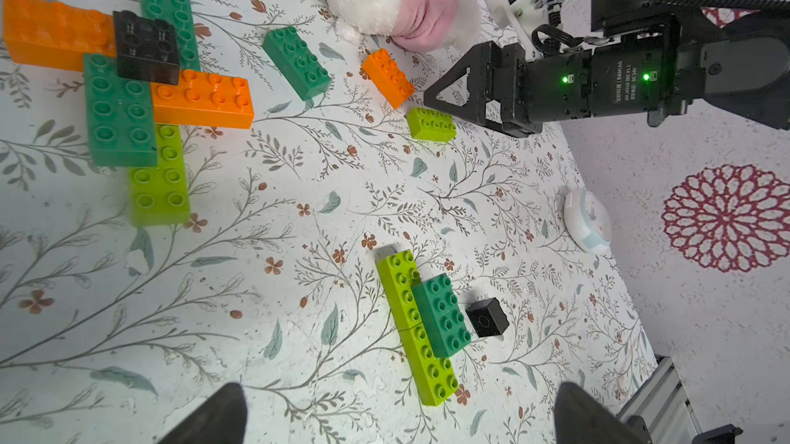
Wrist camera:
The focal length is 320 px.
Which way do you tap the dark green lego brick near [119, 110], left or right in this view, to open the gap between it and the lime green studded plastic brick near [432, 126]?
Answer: left
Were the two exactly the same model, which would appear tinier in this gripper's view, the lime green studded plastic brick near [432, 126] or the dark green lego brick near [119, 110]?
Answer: the lime green studded plastic brick
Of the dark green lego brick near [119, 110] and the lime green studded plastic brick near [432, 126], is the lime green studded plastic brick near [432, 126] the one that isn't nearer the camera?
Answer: yes
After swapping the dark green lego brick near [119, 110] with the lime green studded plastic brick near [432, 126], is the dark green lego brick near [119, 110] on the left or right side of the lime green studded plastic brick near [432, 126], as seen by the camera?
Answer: right
